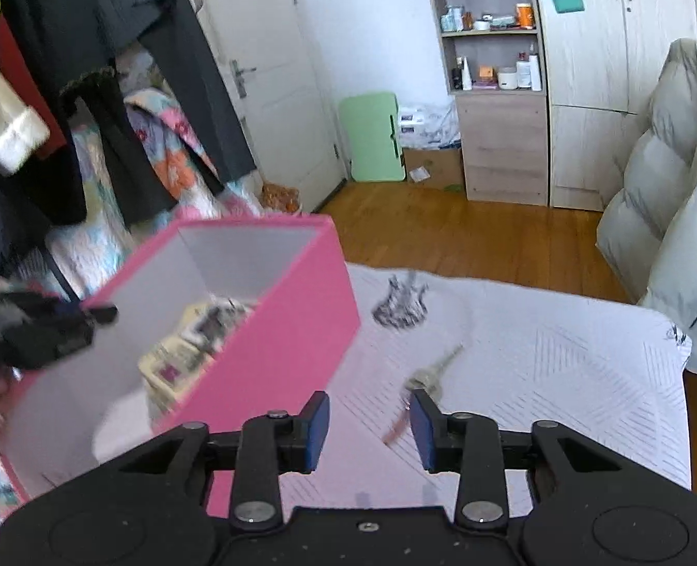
**Could you estimate how far the spot at pixel <468, 263> is from the camera? Roughly is fine.**
1.6 metres

**Locate a green folded table with one point.**
<373, 136>

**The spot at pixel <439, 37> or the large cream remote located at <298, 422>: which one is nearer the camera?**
I can't see the large cream remote here.

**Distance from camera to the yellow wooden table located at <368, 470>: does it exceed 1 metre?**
I can't answer that: there isn't a yellow wooden table in the photo.

**Point to the pink box.**
<290, 328>

